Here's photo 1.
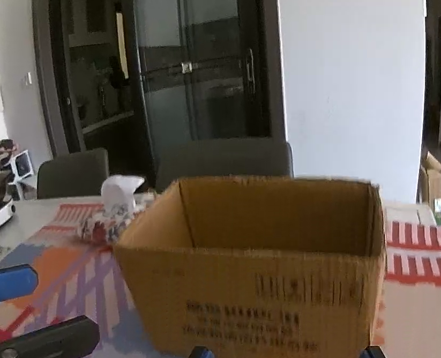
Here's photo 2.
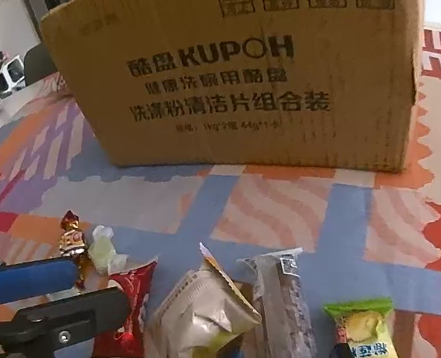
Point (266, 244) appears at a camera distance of 0.17 m.
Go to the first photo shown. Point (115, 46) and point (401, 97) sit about 2.98 m from each other.
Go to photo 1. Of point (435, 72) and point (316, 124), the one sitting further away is point (435, 72).
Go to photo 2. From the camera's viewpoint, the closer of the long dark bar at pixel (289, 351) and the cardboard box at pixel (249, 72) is the long dark bar.
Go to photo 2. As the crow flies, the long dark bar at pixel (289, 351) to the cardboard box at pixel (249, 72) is 0.14 m.
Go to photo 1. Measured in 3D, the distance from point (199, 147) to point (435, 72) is 4.35 m.
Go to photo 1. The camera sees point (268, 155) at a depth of 0.78 m.
